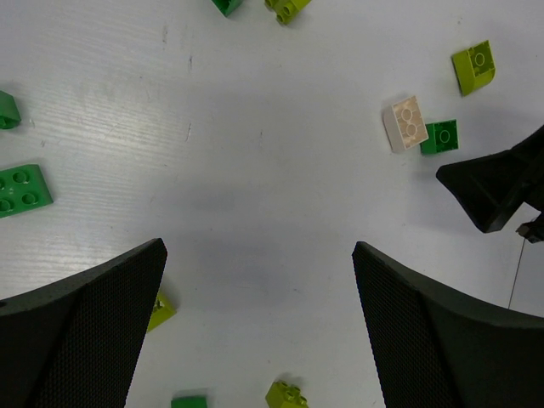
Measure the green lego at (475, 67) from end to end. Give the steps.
True size ≈ 4.1 cm
Edge pixels: (470, 49), (481, 86)
Size in pixels = sqrt((481 - 470)^2 + (86 - 49)^2) = 39 px
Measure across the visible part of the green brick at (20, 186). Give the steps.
True size ≈ 3.1 cm
Edge pixels: (15, 167), (26, 210)
Size in pixels = sqrt((26 - 15)^2 + (210 - 167)^2) = 44 px
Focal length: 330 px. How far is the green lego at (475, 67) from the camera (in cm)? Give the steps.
Depth = focal length * true size / size in pixels = 330 * 4.1 / 39 = 34.7 cm
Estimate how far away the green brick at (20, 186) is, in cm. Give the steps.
Depth = focal length * true size / size in pixels = 330 * 3.1 / 44 = 23.2 cm
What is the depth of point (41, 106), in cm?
24.8
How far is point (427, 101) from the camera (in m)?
0.357
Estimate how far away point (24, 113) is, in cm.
24.5
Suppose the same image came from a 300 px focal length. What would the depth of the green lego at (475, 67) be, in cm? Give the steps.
Depth = focal length * true size / size in pixels = 300 * 4.1 / 39 = 31.5 cm
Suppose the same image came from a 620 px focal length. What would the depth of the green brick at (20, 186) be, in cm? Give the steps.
Depth = focal length * true size / size in pixels = 620 * 3.1 / 44 = 43.7 cm
